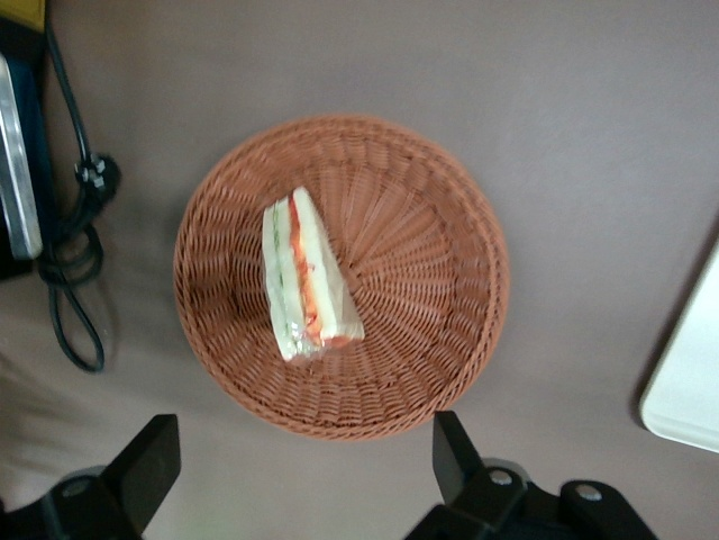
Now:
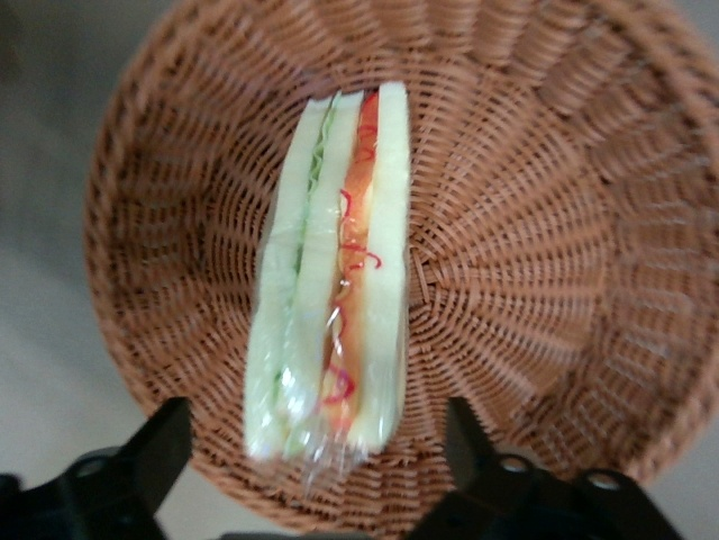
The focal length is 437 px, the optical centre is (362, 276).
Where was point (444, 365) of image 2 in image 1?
[385, 315]
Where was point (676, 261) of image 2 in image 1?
[458, 218]
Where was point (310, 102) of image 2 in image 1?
[265, 211]
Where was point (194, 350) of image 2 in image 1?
[251, 360]
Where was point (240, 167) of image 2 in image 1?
[243, 253]
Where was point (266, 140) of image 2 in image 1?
[251, 235]
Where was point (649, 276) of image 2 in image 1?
[455, 229]
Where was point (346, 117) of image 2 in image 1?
[283, 212]
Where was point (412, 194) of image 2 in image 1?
[330, 234]
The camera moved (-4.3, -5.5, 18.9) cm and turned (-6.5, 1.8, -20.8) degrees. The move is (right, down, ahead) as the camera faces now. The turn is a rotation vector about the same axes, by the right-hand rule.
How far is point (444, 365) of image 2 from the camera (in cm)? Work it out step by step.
Same point in image 1: (385, 315)
Lens distortion: small
Corrected for the turn = (385, 315) rotated by (6.5, -1.8, 20.8) degrees = (365, 270)
Shift in y = 270 - 365 = -95 px
Pixels from centre = 270 - 276 = -6 px
Depth = (focal length * move down - pixels from centre * move ahead) / shift = (437 * (-5.5) - (-6) * 18.9) / (-95) = (-2403.5 - (-113.4)) / (-95) = -2290.1 / (-95) = 24.1 cm
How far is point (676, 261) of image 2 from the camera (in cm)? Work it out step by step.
Same point in image 1: (458, 218)
Lens distortion: small
Corrected for the turn = (458, 218) rotated by (6.5, -1.8, 20.8) degrees = (469, 204)
Shift in x = 469 - 676 = -207 px
Pixels from centre = 469 - 362 = 107 px
Depth = (focal length * move right - pixels from centre * move ahead) / shift = (437 * (-4.3) - 107 * 18.9) / (-207) = (-1879.1 - 2022.3) / (-207) = -3901.4 / (-207) = 18.8 cm
